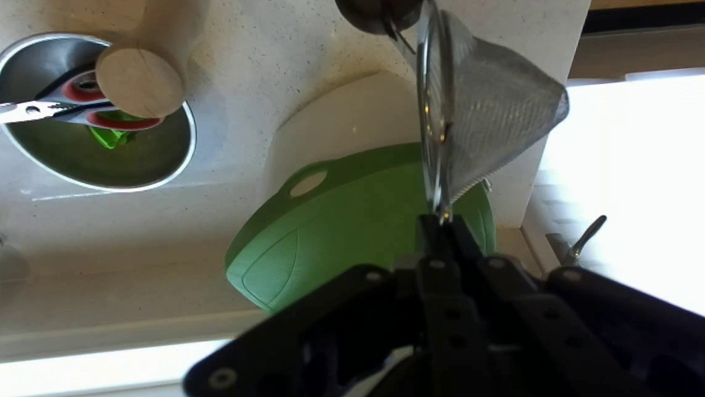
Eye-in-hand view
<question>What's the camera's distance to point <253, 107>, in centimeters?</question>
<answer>57.5 cm</answer>
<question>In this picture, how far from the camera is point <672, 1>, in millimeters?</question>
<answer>1502 mm</answer>
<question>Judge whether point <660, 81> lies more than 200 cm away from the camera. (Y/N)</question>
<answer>N</answer>
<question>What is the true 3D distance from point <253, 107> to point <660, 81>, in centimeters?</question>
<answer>130.7 cm</answer>
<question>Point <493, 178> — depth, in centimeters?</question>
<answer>70.6 cm</answer>
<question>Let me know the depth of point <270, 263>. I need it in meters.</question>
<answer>0.447 m</answer>
